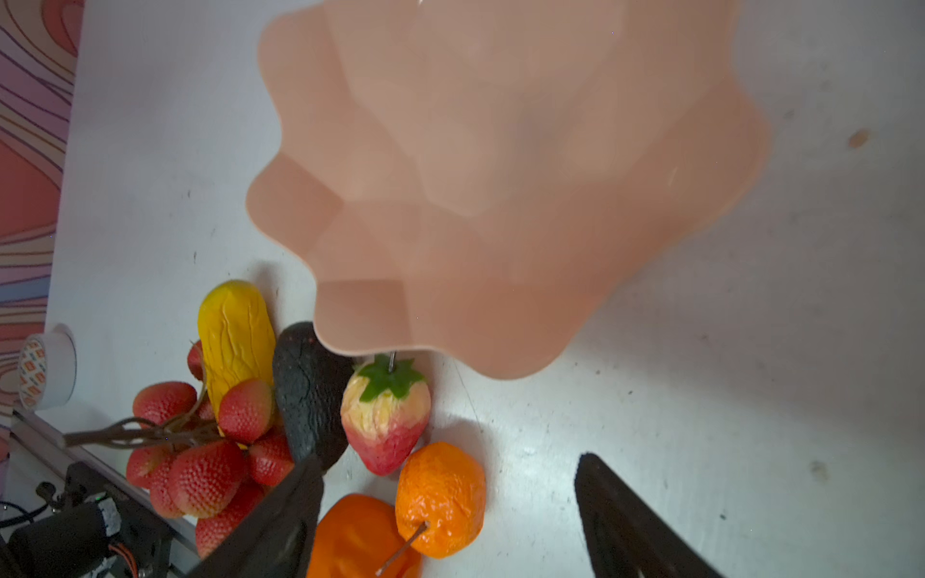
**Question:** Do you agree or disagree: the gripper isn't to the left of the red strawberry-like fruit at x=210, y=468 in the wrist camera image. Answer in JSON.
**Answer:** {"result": "agree"}

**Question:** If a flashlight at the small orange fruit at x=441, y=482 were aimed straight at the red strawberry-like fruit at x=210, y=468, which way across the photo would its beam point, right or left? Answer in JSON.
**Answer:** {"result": "left"}

